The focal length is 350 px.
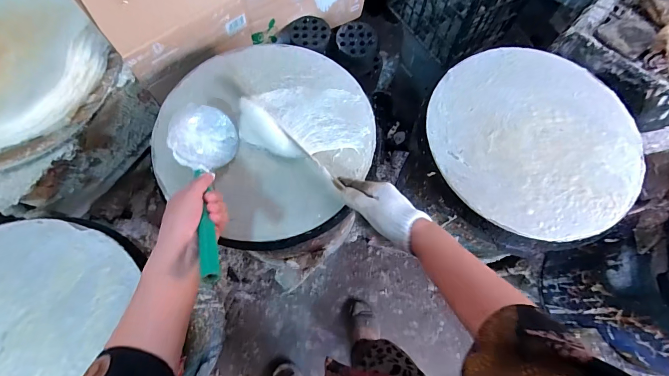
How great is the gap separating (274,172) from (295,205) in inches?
2.58

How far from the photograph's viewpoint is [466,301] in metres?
0.410

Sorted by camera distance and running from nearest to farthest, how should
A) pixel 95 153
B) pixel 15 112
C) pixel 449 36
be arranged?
pixel 15 112 → pixel 95 153 → pixel 449 36

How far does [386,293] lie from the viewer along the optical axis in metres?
1.306

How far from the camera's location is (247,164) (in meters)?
0.576

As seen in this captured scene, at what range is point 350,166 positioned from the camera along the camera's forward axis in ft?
1.910

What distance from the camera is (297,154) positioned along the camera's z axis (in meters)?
0.568

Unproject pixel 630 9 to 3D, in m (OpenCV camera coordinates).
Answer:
(0.683, -0.412, 0.805)

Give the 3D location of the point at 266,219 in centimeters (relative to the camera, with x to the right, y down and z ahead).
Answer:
(-10.7, 4.9, 55.1)

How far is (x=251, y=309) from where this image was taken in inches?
50.92

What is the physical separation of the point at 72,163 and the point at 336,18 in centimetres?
70.6

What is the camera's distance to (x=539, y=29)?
1.335 meters

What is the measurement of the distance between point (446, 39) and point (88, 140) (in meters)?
1.038

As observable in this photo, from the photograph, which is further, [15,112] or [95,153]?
[95,153]

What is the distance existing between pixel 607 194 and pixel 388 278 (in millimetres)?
845

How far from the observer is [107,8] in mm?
547

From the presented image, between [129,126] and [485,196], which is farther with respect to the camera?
[129,126]

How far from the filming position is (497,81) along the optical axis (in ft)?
2.179

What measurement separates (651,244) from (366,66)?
70.1 centimetres

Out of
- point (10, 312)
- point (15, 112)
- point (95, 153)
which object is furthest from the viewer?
point (95, 153)

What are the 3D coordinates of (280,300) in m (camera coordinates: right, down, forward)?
(-0.203, 0.424, 1.307)

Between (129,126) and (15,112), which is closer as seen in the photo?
(15,112)

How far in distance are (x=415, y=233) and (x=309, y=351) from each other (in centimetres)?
97.6
